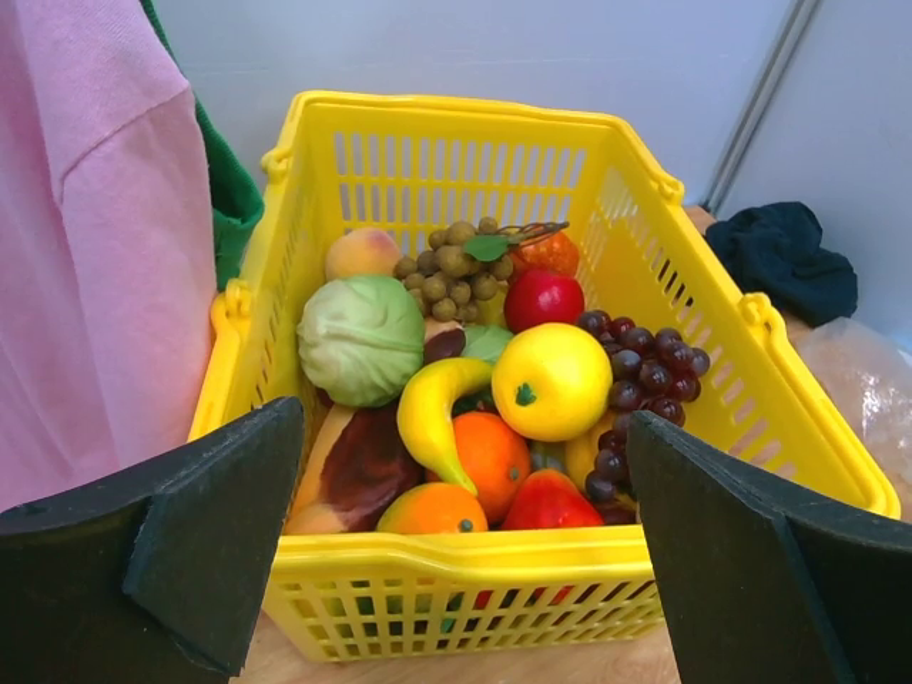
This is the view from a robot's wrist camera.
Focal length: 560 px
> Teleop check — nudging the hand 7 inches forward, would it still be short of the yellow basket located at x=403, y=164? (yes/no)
yes
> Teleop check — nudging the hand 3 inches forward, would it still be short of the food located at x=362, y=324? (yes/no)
yes
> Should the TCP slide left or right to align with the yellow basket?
left
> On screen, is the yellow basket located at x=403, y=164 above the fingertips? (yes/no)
yes
